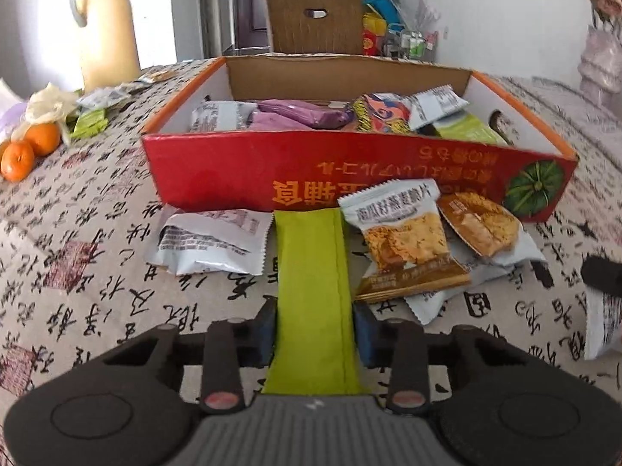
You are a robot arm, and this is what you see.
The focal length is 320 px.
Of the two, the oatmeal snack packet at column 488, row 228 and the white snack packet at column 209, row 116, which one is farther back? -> The white snack packet
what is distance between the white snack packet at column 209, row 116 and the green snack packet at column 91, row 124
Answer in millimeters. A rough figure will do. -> 228 mm
